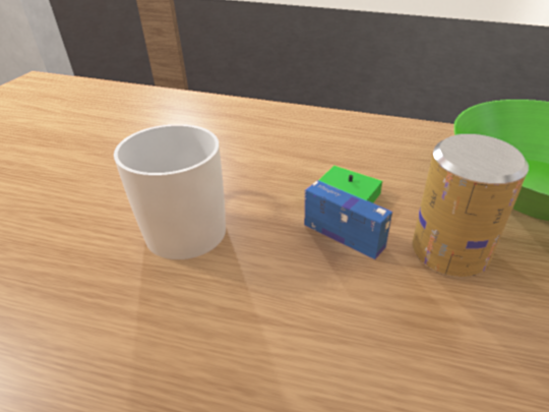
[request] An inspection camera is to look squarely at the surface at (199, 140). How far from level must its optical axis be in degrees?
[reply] 1
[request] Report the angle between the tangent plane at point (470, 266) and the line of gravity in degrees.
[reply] 0
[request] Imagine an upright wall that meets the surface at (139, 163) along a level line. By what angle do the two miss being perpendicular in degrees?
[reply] 89
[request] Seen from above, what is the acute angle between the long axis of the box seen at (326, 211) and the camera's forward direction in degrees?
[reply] 49
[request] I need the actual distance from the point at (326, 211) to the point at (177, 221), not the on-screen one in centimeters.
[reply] 13.7
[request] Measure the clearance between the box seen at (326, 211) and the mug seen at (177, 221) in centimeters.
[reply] 7.7
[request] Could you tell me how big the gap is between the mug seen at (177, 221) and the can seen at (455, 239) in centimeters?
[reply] 18.2
